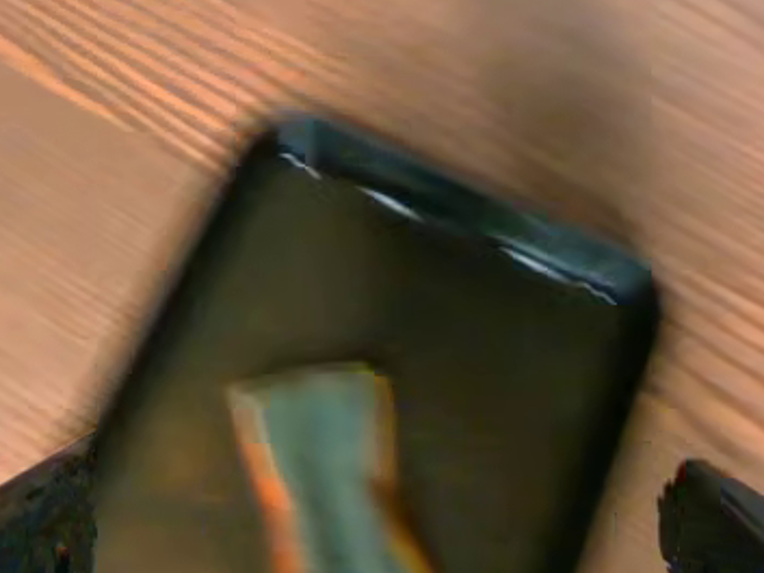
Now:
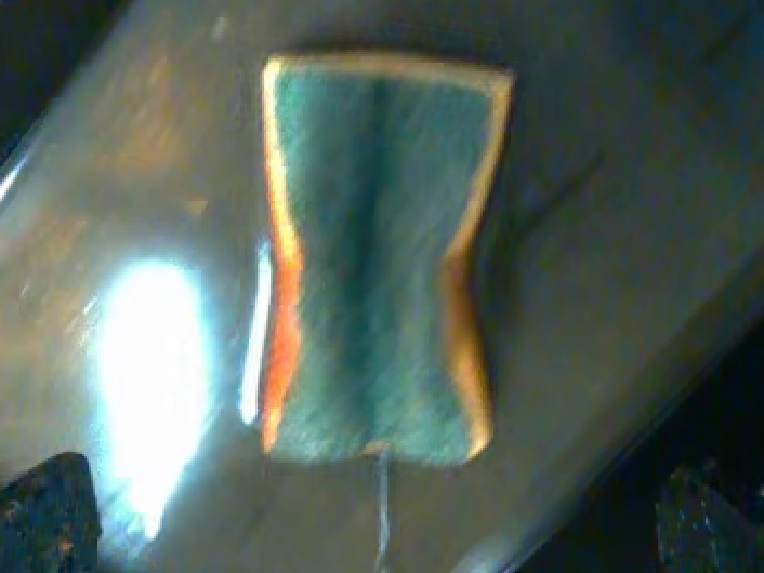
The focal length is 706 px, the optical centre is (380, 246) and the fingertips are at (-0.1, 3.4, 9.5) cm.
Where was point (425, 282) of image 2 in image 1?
[354, 493]
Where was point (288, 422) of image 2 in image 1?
out of view
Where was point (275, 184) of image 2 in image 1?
[253, 461]
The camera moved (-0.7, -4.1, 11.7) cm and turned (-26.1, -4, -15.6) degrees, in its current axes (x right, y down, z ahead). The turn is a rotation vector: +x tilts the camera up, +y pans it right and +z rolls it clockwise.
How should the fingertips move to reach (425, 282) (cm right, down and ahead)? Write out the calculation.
Match in image 1: (354, 493)
Lens distortion: small
With the camera's turn undone = (354, 493) rotated by (26.1, 4, 15.6) degrees = (384, 157)
Disparity in y = 157 - 282 = -125 px
Pixels from centre = 157 - 246 = -89 px
Depth = (focal length * move down - pixels from centre * move ahead) / disparity = (706 * (-4.1) - (-89) * 11.7) / (-125) = (-2894.6 - (-1041.3)) / (-125) = -1853.3 / (-125) = 14.8 cm
Right of the camera = (x - centre x) * depth / focal length = (425 - 380) * 14.8 / 706 = 0.9 cm
Down from the camera = (y - centre y) * depth / focal length = (282 - 246) * 14.8 / 706 = 0.8 cm
Offset = (right, down, depth) - fingertips = (0.9, 0.8, 14.8) - (-0.1, 3.4, 9.5) = (1.0, -2.6, 5.3) cm
Would closing now pinch that exact spot? no
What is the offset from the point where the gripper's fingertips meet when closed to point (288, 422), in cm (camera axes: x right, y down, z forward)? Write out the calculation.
Match in image 1: out of view, so can't triangulate
Estimated depth ~ 16.5 cm
Right of the camera = (x - centre x) * depth / focal length = (288 - 380) * 16.5 / 706 = -2.2 cm
Down from the camera = (y - centre y) * depth / focal length = (422 - 246) * 16.5 / 706 = 4.1 cm
Offset = (right, down, depth) - fingertips = (-2.2, 4.1, 16.5) - (-0.1, 3.4, 9.5) = (-2.1, 0.7, 7.0) cm
Would closing now pinch that exact spot? no
